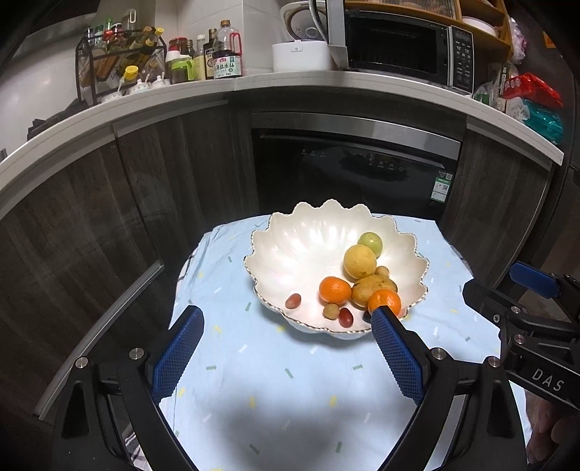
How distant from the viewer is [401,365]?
7.3cm

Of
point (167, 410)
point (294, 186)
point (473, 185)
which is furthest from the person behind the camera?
point (294, 186)

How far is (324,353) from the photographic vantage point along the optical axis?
10.58 inches

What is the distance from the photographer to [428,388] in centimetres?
5.2

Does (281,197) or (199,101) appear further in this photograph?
(281,197)

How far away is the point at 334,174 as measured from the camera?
1.927 feet

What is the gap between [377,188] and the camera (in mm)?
557

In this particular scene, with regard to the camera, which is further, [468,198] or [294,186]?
[294,186]

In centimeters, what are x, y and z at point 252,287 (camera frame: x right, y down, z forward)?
(-5.6, 6.7, 35.7)

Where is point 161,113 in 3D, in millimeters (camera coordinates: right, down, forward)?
(-270, -284, 360)

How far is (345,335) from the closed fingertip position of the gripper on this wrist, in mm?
134

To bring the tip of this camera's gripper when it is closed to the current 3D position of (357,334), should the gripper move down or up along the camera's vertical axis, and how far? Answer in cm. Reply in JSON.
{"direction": "down", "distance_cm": 6.1}

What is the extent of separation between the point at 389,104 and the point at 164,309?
0.78 m

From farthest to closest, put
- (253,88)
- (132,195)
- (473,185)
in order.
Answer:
(253,88) > (473,185) > (132,195)

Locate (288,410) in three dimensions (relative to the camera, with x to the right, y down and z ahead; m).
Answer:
(0.001, 0.192, 0.209)

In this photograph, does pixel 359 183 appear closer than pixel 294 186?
Yes

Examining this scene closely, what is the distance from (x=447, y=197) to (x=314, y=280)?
16.97 inches

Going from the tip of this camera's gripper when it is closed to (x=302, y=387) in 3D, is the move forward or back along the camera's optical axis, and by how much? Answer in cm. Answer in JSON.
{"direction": "forward", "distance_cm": 10.2}

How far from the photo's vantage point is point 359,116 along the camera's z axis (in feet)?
1.50

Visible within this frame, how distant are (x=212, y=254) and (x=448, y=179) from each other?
0.58m

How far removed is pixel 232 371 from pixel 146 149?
0.44m

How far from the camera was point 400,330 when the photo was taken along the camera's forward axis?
8.4 cm

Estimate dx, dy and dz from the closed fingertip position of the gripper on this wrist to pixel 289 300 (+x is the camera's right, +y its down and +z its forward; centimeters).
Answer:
(0.4, 4.2, 18.0)

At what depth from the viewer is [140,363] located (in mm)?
61

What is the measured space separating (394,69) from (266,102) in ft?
1.41

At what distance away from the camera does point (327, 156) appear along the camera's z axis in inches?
22.11

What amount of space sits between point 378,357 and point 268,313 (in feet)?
0.56
